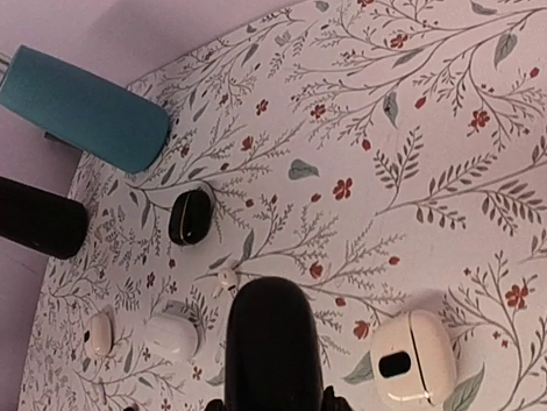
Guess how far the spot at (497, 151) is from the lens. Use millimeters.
~213 millimeters
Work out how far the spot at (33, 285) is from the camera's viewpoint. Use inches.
~27.5 inches
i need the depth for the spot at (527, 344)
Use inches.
~6.5 inches
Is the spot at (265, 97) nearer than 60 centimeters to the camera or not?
Yes
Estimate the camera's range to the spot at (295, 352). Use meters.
~0.082 meters
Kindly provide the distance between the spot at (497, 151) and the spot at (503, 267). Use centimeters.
~7.1 centimeters
